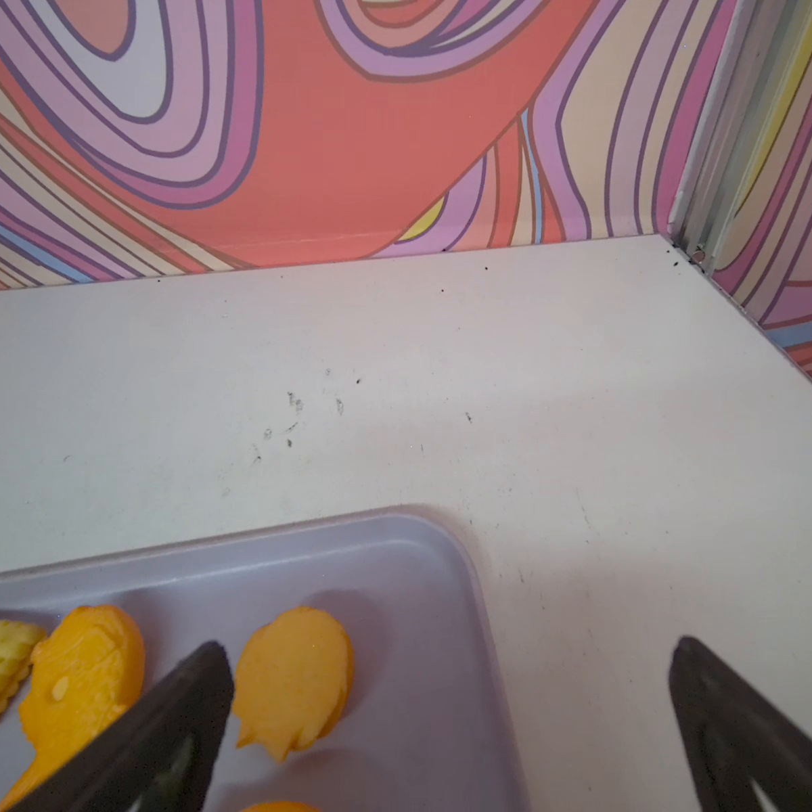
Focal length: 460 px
Which way, and how far, should the hand shift sideways to be centered on the tray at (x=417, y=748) (cm)?
left by 1.4 cm
In the direction the fingers point, how far is the tray ahead of the jaws (cm)?
2.6 cm
In the wrist camera's image, what's the vertical gap between the tray and the gripper's pointing direction (cm)?
down by 7.7 cm
